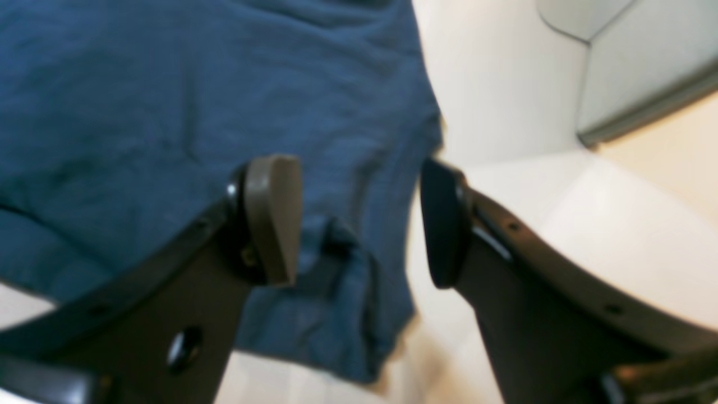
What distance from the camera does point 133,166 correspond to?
0.21m

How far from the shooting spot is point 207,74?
0.23 m

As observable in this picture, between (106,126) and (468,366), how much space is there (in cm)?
30.5

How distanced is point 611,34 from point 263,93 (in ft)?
1.00

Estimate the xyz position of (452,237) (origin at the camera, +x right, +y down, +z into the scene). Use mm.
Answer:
(27, 10, 89)

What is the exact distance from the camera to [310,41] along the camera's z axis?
0.25m

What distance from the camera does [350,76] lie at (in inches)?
9.85

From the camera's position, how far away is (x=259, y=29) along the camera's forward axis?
0.813ft

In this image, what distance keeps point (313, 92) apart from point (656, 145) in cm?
31.9

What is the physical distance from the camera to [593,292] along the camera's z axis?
0.06 meters

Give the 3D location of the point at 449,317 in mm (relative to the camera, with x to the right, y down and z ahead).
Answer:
(64, 82, 220)

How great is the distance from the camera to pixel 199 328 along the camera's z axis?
72mm

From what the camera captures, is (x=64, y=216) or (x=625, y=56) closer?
(x=64, y=216)

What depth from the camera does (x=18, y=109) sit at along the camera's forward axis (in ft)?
0.69

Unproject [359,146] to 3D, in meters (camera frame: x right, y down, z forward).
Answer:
(0.000, -0.043, 0.237)

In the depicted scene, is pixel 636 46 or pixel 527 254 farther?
pixel 636 46

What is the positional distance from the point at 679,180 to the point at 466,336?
0.843ft

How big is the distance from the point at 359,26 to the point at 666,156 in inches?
12.08

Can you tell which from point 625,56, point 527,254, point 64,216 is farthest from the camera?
point 625,56

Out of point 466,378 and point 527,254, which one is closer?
point 527,254

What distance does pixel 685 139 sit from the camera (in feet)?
0.96

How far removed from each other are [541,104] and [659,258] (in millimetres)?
166

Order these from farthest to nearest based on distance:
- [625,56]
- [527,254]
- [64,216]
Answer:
[625,56], [64,216], [527,254]
